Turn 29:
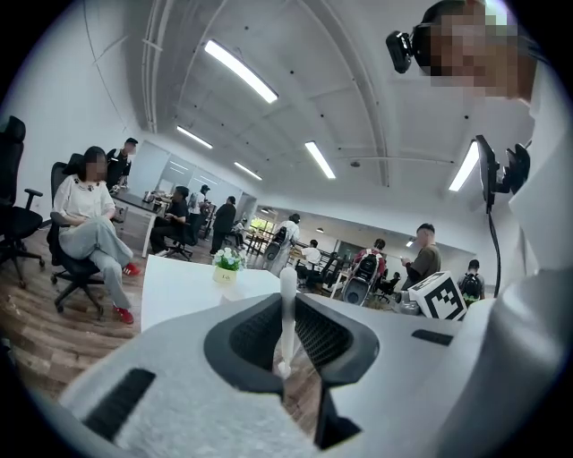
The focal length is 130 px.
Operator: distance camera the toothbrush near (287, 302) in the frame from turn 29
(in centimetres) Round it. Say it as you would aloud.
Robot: ten centimetres
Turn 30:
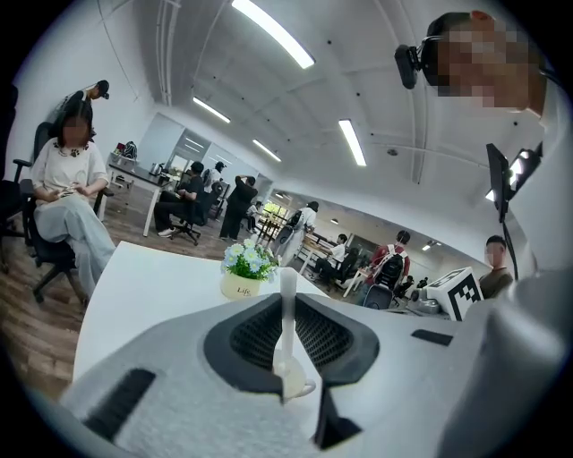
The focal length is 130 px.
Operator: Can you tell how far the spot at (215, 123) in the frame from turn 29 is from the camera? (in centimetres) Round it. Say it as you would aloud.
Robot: three hundred forty-one centimetres
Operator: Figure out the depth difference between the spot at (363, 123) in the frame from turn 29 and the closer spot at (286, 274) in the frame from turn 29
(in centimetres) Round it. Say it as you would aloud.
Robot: one hundred ninety-nine centimetres
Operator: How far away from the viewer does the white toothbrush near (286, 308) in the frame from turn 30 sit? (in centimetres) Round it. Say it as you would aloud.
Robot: ten centimetres
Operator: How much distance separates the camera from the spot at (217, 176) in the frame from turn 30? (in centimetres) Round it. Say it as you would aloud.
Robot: two hundred seventy-eight centimetres
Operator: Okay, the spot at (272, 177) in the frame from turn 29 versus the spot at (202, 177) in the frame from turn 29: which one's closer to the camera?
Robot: the spot at (202, 177) in the frame from turn 29
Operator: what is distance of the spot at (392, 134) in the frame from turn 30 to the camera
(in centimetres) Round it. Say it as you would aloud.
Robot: two hundred ten centimetres
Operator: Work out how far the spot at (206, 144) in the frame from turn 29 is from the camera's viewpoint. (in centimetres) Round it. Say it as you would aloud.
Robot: three hundred thirty-two centimetres
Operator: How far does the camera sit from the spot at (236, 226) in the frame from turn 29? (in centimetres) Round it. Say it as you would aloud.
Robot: four hundred seventy-one centimetres
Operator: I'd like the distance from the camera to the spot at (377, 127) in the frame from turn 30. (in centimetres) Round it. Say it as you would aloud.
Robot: two hundred eighteen centimetres
